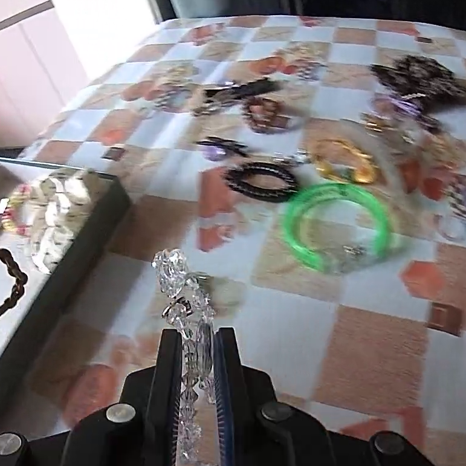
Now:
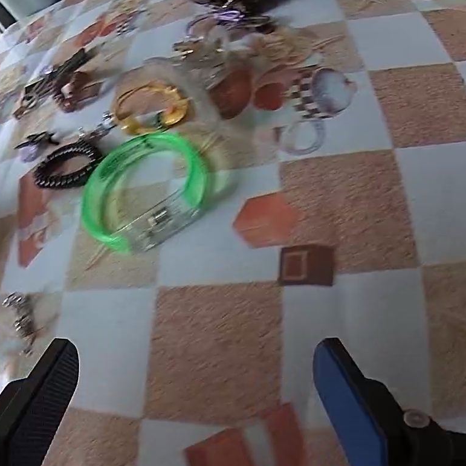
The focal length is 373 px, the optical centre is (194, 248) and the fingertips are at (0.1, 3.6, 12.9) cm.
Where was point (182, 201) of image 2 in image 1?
[371, 247]
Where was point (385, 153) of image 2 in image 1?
out of view
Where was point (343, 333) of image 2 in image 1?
[460, 368]
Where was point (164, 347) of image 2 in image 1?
[338, 350]
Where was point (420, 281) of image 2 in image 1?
out of view
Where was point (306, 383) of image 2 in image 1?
[434, 397]
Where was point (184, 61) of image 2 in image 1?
[380, 136]
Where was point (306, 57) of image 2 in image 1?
[460, 166]
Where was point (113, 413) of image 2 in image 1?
[284, 392]
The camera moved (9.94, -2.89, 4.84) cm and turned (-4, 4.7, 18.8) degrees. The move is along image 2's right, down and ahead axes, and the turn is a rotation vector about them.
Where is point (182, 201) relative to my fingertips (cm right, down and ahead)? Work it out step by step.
Same point in image 1: (371, 247)
Lens distortion: too large to triangulate
Estimated depth: about 19.7 cm
Right of the camera = (x - centre x) * depth / focal length = (182 - 194) * 19.7 / 373 = -0.6 cm
Down from the camera = (y - centre y) * depth / focal length = (201 - 248) * 19.7 / 373 = -2.5 cm
Offset = (right, down, depth) - fingertips = (-0.6, -2.5, 19.7) - (0.1, 3.6, 12.9) = (-0.7, -6.1, 6.8) cm
Would closing now pinch that exact spot? no
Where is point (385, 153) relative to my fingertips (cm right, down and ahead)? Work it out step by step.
Same point in image 1: out of view, so can't triangulate
Estimated depth: about 17.2 cm
Right of the camera: about 9.9 cm
Down from the camera: about -5.0 cm
Offset = (right, down, depth) - fingertips = (9.9, -5.0, 17.2) - (0.1, 3.6, 12.9) = (9.8, -8.6, 4.3) cm
Would closing now pinch that exact spot? no
